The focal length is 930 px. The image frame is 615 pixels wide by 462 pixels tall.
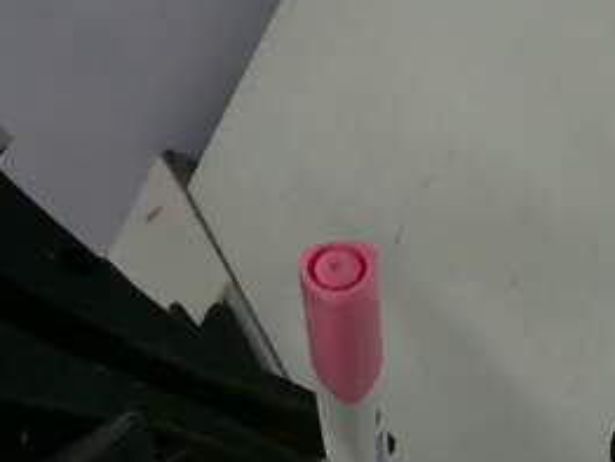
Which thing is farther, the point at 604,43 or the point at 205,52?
the point at 205,52

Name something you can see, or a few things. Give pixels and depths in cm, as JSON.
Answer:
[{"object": "pen", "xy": [343, 334], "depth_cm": 15.9}]

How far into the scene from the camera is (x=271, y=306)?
600 millimetres

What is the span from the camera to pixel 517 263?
1.393 ft

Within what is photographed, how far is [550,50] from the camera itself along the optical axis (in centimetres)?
44.4

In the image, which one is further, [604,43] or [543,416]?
[604,43]

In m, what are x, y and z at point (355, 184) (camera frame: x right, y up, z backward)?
(0.030, 0.028, -0.556)

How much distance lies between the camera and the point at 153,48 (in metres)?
0.734

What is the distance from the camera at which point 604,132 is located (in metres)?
0.402

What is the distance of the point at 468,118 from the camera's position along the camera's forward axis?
48.3 centimetres

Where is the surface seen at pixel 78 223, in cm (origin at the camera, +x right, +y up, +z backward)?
(-18.8, 0.5, -79.0)

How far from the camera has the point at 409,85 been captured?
534 millimetres

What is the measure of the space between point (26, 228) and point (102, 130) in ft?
1.815

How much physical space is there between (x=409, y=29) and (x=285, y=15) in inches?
6.40

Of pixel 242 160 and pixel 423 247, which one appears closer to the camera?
pixel 423 247

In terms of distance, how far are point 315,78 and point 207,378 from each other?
0.440 metres

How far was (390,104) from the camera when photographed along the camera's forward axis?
1.789 feet

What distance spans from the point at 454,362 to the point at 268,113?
0.287m
